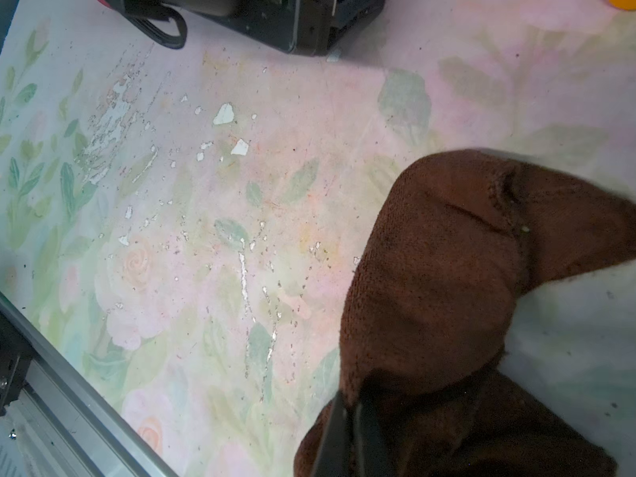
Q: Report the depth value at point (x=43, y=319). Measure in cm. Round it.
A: 31
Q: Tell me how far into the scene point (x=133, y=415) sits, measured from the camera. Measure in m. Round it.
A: 0.23
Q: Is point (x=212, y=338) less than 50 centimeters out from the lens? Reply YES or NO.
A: YES
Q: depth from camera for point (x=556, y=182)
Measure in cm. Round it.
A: 12
